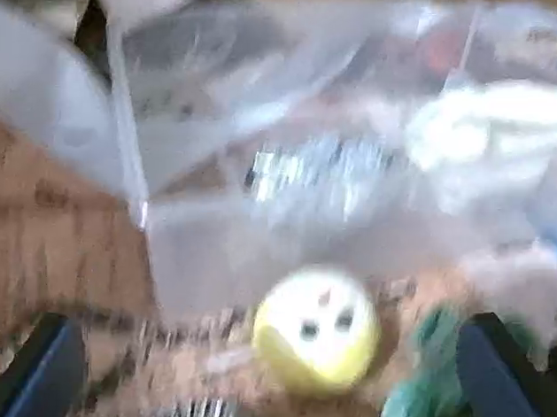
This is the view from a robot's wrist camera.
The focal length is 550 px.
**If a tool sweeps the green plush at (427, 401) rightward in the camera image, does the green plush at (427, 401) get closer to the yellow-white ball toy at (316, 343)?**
No.

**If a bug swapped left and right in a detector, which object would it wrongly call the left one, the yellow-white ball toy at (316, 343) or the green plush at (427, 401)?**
The green plush.

